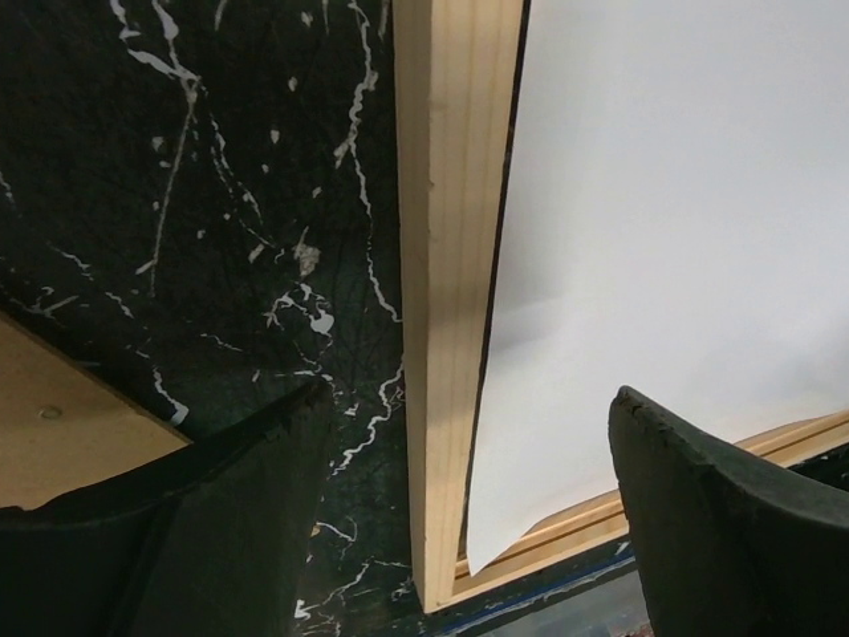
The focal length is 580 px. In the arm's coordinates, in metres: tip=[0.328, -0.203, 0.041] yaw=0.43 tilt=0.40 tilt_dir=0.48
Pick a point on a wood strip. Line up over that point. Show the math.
Wood strip: pixel (455, 36)
Going straight down, the gripper lands at: (461, 375)
Gap right in the image ≈ 0.001 m
Gap up in the image ≈ 0.086 m
Image right, in the arm's axes = (cos(yaw), sin(yaw)) = (cos(0.43), sin(0.43)) = (0.909, 0.417)
Image up, in the arm's axes = (-sin(yaw), cos(yaw)) = (-0.417, 0.909)
Move = gap right × image right + gap up × image up = 0.001 × (0.909, 0.417) + 0.086 × (-0.417, 0.909) = (-0.035, 0.079) m
Goal = tip + move = (0.328, -0.203) + (-0.035, 0.079) = (0.293, -0.124) m
Length of the move = √((-0.035)² + 0.079²) = 0.086 m
Lined up to begin with (within 0.02 m)? 0.086 ≥ 0.02, so no
